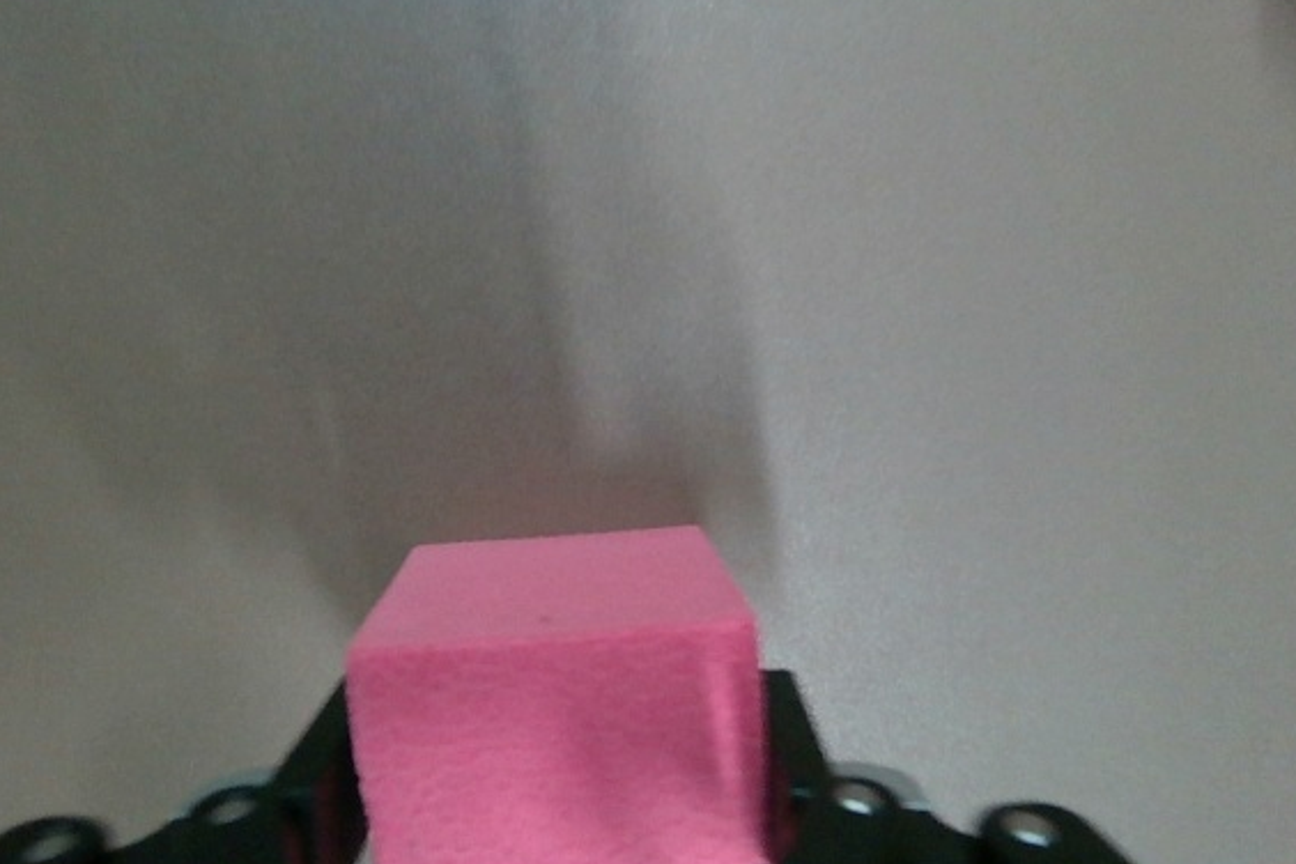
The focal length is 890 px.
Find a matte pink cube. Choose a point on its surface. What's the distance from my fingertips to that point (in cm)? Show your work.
Where the fingertips would meet: at (569, 702), depth ≈ 16.4 cm
Matte pink cube: at (559, 731), depth ≈ 12.3 cm
Ahead = object depth - fingertip depth = 12.3 - 16.4 = -4.1 cm
Right of the fingertips ≈ 0.1 cm
Down from the fingertips ≈ -1.1 cm
Distance = √(ahead² + right² + down²) = √((-4.1)² + 0.1² + (-1.1)²) = 4.2 cm
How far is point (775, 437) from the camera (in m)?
0.188
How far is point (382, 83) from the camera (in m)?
0.177
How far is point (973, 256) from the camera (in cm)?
18.8
